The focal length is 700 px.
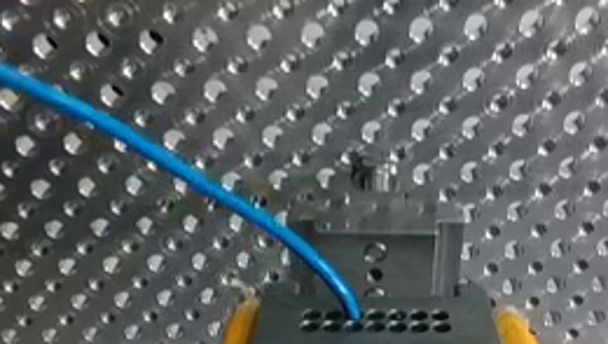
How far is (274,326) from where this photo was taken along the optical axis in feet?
0.397

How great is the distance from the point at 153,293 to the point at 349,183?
0.107m

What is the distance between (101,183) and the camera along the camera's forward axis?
0.299 metres

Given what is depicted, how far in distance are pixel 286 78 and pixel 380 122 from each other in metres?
0.040

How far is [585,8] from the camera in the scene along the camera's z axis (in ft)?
0.805

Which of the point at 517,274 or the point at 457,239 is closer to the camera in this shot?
the point at 457,239

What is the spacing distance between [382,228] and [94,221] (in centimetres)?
18.1

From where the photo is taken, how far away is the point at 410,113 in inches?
10.66

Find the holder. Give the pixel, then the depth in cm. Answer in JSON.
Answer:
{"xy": [377, 246], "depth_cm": 16.3}

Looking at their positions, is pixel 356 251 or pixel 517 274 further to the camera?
pixel 517 274

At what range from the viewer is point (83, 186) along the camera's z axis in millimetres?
303

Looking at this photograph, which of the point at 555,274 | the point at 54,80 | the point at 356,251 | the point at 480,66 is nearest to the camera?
the point at 356,251

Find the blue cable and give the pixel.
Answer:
(106, 127)

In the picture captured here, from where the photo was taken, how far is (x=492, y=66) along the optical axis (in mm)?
258

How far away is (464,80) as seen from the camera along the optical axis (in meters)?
0.264

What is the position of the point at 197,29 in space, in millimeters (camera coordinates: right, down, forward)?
(-38, -51, 264)

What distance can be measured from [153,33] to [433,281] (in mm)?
159

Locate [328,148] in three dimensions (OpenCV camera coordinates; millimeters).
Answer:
(10, -9, 281)

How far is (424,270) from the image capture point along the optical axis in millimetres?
161
